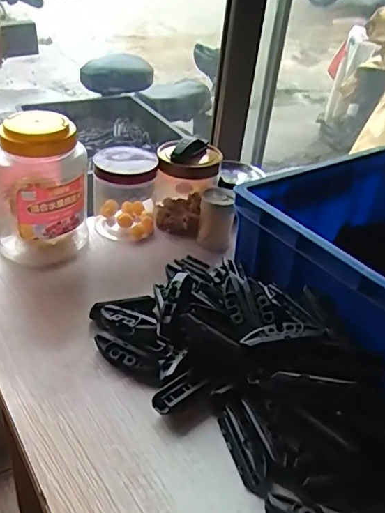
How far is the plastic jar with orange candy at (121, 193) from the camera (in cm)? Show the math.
Edges: (124, 146), (124, 241)
Actual size ≈ 12.8 cm
Apparent size = 241 - 146 = 95 px
Focal length ≈ 490 px
Depth = focal length · actual size / apparent size = 490 · 12.8 / 95 = 66.0 cm
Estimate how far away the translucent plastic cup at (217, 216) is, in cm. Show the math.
Edges: (219, 187), (212, 252)
Actual size ≈ 8.6 cm
Apparent size = √((219 - 212)² + (252 - 187)²) = 65 px
Depth = focal length · actual size / apparent size = 490 · 8.6 / 65 = 64.8 cm
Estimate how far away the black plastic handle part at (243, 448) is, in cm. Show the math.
Edges: (227, 402), (266, 494)
Actual size ≈ 8.2 cm
Apparent size = √((266 - 227)² + (494 - 402)²) = 100 px
Depth = focal length · actual size / apparent size = 490 · 8.2 / 100 = 40.2 cm
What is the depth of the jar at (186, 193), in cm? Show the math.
Edges: (183, 138), (183, 236)
Actual size ≈ 13.5 cm
Apparent size = 236 - 138 = 98 px
Depth = focal length · actual size / apparent size = 490 · 13.5 / 98 = 67.5 cm
